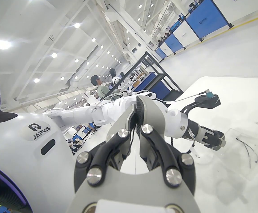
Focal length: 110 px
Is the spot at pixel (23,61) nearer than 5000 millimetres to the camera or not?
yes
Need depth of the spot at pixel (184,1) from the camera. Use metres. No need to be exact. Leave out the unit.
3.90
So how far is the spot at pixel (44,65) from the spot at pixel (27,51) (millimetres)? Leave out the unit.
1028
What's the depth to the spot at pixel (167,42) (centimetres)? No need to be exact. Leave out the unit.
492
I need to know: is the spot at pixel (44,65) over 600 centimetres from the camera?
no
